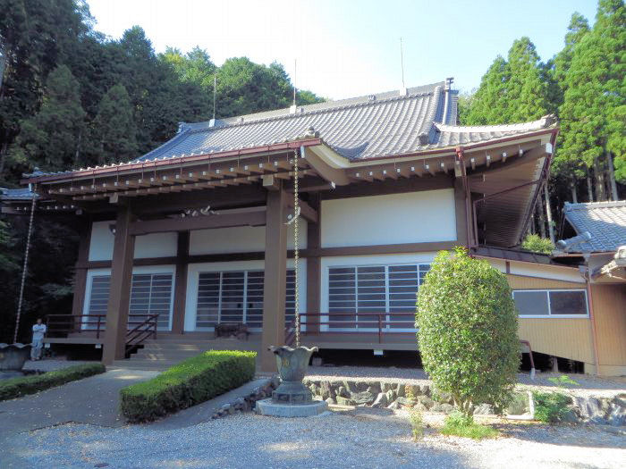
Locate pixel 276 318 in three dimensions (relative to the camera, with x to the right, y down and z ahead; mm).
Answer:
(-710, 1648, 8680)

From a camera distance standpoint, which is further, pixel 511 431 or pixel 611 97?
pixel 611 97

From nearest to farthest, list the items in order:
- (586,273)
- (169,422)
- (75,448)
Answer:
(75,448)
(169,422)
(586,273)

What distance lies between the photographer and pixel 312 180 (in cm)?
944

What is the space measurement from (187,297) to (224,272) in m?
1.25

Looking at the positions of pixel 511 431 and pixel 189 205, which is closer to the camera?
pixel 511 431

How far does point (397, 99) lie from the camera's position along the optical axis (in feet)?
50.4

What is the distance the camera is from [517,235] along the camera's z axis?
1598 cm

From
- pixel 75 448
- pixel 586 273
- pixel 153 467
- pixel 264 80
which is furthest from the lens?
pixel 264 80

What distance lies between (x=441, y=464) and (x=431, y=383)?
3351 millimetres

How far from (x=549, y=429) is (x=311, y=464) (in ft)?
12.4

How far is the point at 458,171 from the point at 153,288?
8.64m

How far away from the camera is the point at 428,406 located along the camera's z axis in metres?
7.21

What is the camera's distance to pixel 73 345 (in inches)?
481

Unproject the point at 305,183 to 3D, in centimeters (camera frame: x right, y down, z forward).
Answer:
(-16, -109, 947)

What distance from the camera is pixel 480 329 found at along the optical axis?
17.3 feet

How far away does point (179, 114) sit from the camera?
88.6 feet

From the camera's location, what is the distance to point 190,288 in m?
11.9

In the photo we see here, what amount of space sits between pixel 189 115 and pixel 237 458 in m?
26.1

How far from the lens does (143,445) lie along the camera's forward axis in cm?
497

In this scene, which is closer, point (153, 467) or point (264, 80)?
point (153, 467)

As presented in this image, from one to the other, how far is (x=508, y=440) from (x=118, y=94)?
862 inches

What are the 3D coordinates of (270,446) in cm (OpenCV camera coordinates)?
(-45, 226, 473)
